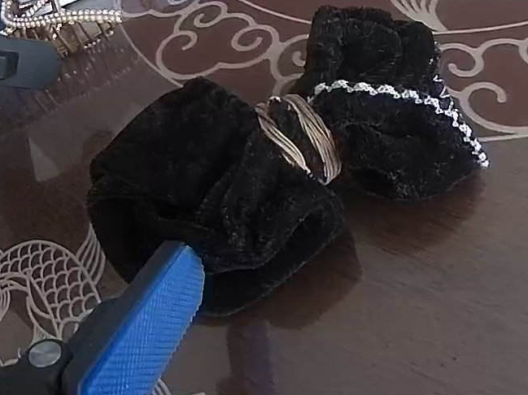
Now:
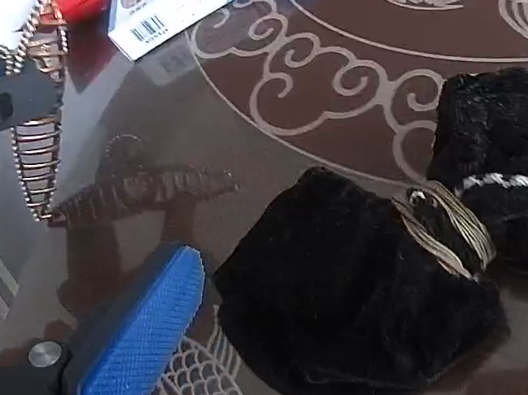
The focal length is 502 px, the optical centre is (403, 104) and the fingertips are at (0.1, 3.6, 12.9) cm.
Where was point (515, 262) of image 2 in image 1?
[357, 173]
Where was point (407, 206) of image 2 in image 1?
[264, 108]
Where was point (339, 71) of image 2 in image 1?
[239, 32]
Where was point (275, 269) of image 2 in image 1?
[142, 154]
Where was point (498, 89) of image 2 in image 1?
[356, 16]
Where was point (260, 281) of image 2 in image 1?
[128, 165]
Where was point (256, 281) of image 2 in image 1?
[124, 165]
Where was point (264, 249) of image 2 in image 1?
[136, 138]
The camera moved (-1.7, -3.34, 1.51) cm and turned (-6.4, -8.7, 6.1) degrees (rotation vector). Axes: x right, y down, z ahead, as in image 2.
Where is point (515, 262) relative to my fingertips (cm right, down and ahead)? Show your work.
Same point in image 1: (357, 173)
Lens distortion: small
Without the rotation = (357, 173) rotated by (6.4, 8.7, -6.1) degrees = (438, 117)
Disparity in y = 117 - 262 = -145 px
Pixels from centre = 117 - 104 = 13 px
Depth = (focal length * move down - pixels from centre * move ahead) / disparity = (502 * (-3.34) - 13 * 1.51) / (-145) = (-1676.68 - 19.63) / (-145) = -1696.31 / (-145) = 11.7 cm
Right of the camera: about 2.7 cm
Down from the camera: about 3.9 cm
Offset = (right, down, depth) - fingertips = (2.7, 3.9, 11.7) - (0.1, 3.6, 12.9) = (2.6, 0.3, -1.2) cm
If I closed now, would that point be between the fingertips? maybe
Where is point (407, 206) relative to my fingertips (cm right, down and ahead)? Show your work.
Same point in image 1: (264, 108)
Lens distortion: small
Without the rotation = (264, 108) rotated by (6.4, 8.7, -6.1) degrees = (341, 63)
Disparity in y = 63 - 206 = -143 px
Pixels from centre = 63 - 104 = -41 px
Depth = (focal length * move down - pixels from centre * move ahead) / disparity = (502 * (-3.34) - (-41) * 1.51) / (-143) = (-1676.68 - (-61.91)) / (-143) = -1614.77 / (-143) = 11.3 cm
Right of the camera = (x - centre x) * depth / focal length = (407 - 403) * 11.3 / 502 = 0.1 cm
Down from the camera = (y - centre y) * depth / focal length = (206 - 104) * 11.3 / 502 = 2.3 cm
Offset = (right, down, depth) - fingertips = (0.1, 2.3, 11.3) - (0.1, 3.6, 12.9) = (0.0, -1.3, -1.6) cm
If I closed now, would that point be between the fingertips? maybe
